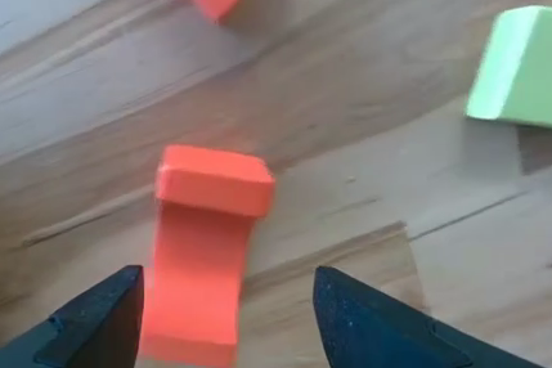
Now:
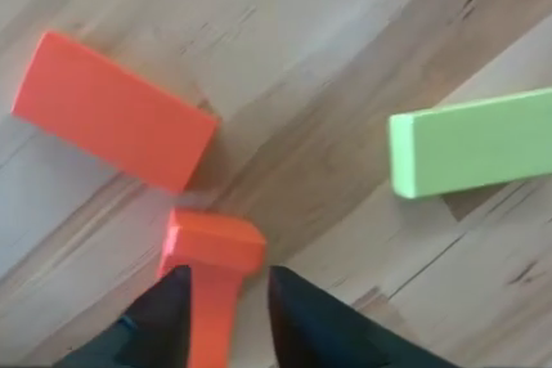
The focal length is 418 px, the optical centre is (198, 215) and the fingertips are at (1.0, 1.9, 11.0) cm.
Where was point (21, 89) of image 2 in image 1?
out of view
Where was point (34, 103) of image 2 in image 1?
out of view
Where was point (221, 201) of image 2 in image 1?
[265, 56]
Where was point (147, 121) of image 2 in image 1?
out of view
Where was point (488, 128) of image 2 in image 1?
out of view
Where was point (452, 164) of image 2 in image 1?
out of view
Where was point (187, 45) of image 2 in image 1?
out of view
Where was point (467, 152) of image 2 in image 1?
out of view
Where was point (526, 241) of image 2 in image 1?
out of view
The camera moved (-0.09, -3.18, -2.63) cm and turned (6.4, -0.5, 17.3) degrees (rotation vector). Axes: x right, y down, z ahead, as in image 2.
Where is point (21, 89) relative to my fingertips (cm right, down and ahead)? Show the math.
In image 1: out of view, so can't triangulate
Depth ≈ 12.9 cm
Right of the camera = (x - centre x) * depth / focal length = (21 - 198) * 12.9 / 418 = -5.5 cm
Down from the camera = (y - centre y) * depth / focal length = (89 - 215) * 12.9 / 418 = -3.9 cm
From the fingertips = (right, down, depth) - fingertips = (-5.5, -3.9, 12.9) - (1.0, 1.9, 11.0) = (-6.5, -5.8, 1.9) cm
Between the fingers? no
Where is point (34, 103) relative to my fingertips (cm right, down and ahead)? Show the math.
In image 1: out of view, so can't triangulate
Depth ≈ 13.0 cm
Right of the camera = (x - centre x) * depth / focal length = (34 - 198) * 13.0 / 418 = -5.1 cm
Down from the camera = (y - centre y) * depth / focal length = (103 - 215) * 13.0 / 418 = -3.5 cm
From the fingertips = (right, down, depth) - fingertips = (-5.1, -3.5, 13.0) - (1.0, 1.9, 11.0) = (-6.1, -5.4, 2.0) cm
Between the fingers? no
